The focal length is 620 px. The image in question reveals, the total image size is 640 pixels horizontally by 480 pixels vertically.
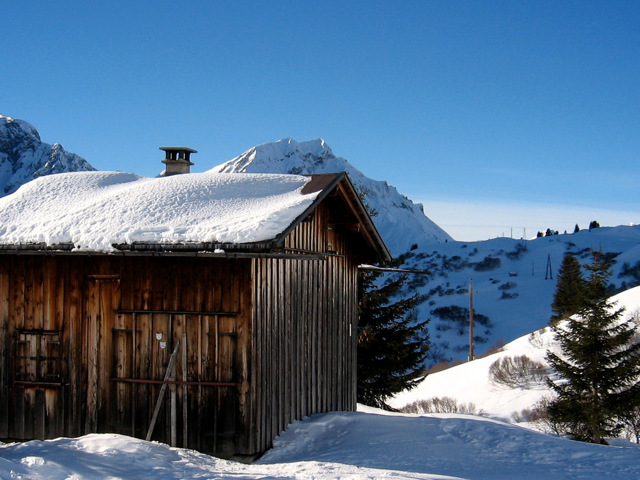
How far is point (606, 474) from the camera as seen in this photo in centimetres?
767

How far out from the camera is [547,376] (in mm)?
25194

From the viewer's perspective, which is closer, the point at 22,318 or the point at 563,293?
the point at 22,318

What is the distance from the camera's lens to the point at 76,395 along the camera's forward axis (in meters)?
9.56

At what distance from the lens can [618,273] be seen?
70.4 metres

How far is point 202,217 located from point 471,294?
26920 mm

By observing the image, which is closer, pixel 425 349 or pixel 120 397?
pixel 120 397

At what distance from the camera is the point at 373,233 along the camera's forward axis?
12756 mm

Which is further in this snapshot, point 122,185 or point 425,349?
point 425,349

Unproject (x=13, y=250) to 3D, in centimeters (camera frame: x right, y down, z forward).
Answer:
(-441, 16, 916)

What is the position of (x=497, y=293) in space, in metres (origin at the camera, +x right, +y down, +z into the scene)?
(20.22, 6.11, 68.76)

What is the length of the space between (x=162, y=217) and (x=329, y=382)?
477 cm

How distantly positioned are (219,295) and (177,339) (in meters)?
0.93

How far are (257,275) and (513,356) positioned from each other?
22.5 m

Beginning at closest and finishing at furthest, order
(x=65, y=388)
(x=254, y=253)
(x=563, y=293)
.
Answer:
(x=254, y=253) → (x=65, y=388) → (x=563, y=293)

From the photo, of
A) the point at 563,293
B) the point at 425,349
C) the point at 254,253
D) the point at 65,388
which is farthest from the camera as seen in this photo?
the point at 563,293

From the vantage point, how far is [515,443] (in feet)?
29.7

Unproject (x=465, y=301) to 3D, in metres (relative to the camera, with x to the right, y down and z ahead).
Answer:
(15.58, 6.56, 64.78)

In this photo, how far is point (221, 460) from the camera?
8.52 m

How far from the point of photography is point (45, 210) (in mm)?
10119

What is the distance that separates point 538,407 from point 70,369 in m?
17.0

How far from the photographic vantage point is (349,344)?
512 inches

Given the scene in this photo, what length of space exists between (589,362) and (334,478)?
1168 cm
